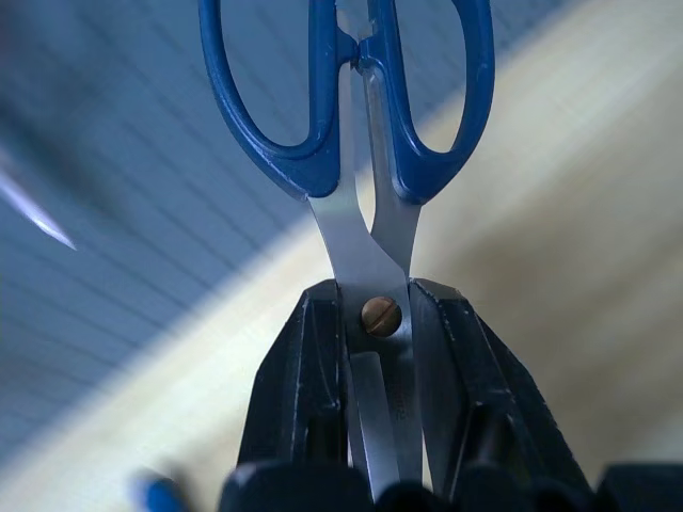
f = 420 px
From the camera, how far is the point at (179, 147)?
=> Relative to the camera, the point at (179, 147) sits at a depth of 26.9 centimeters.
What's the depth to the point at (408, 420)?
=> The camera sees the point at (408, 420) at a depth of 9.4 centimeters.
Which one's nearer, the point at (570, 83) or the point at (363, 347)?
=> Between the point at (570, 83) and the point at (363, 347), the one that comes first in depth is the point at (363, 347).
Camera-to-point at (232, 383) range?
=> The z-distance from the camera to the point at (232, 383) is 27.3 centimeters.
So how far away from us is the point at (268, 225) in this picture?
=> The point at (268, 225) is at a depth of 32.1 centimeters.
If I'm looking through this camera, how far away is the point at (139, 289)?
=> Seen from the camera, the point at (139, 289) lies at a depth of 33.4 centimeters.
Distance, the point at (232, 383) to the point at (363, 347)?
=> The estimated distance from the point at (363, 347) to the point at (232, 383) is 20.4 centimeters.
